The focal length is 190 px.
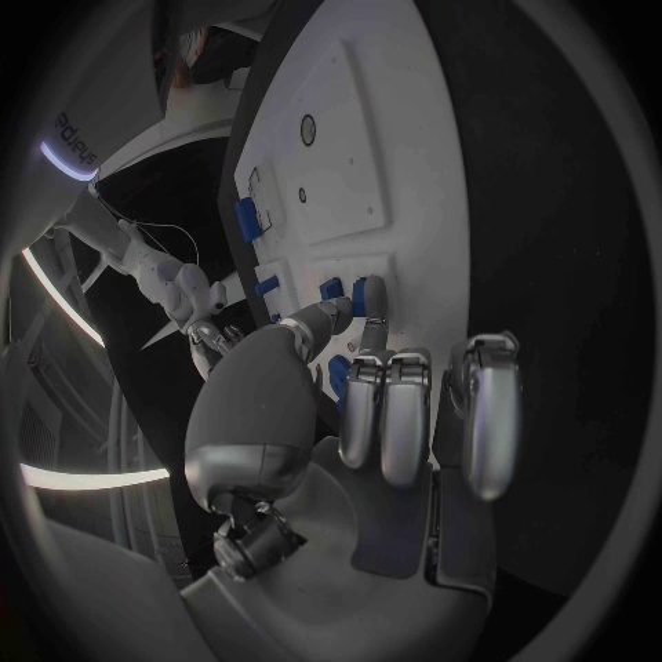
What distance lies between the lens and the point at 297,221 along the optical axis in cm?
18.3

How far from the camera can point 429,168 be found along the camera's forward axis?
0.08 metres

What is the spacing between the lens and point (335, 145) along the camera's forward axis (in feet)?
0.35

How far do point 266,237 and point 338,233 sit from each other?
194 mm

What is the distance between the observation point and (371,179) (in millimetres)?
101

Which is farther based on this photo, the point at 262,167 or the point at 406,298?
the point at 262,167

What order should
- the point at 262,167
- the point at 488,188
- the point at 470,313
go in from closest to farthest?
the point at 488,188 < the point at 470,313 < the point at 262,167

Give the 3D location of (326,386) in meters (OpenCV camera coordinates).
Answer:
(-0.017, 0.078, 0.331)

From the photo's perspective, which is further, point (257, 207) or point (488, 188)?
point (257, 207)

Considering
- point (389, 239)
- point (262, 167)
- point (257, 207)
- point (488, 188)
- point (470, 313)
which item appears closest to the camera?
point (488, 188)

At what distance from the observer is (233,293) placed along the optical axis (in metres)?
1.46

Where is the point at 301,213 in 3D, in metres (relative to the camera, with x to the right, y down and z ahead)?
(-0.034, -0.096, 0.172)

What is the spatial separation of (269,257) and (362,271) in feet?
0.73

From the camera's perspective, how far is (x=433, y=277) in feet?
0.34

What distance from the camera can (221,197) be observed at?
47.2cm

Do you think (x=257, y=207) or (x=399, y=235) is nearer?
(x=399, y=235)

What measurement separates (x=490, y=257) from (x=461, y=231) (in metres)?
0.02

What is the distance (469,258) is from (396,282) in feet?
0.17

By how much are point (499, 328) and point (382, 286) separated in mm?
79

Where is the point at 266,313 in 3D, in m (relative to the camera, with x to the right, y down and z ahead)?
(-0.185, -0.040, 0.486)

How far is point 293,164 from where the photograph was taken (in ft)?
0.49

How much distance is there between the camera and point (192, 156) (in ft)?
3.01

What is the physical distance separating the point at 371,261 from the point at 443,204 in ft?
0.20
